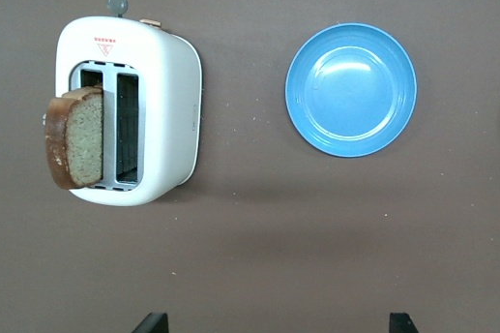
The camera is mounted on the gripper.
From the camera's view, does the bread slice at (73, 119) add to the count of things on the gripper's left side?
yes
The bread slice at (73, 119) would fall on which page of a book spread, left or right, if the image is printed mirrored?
right
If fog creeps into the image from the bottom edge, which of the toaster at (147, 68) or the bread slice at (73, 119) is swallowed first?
the bread slice
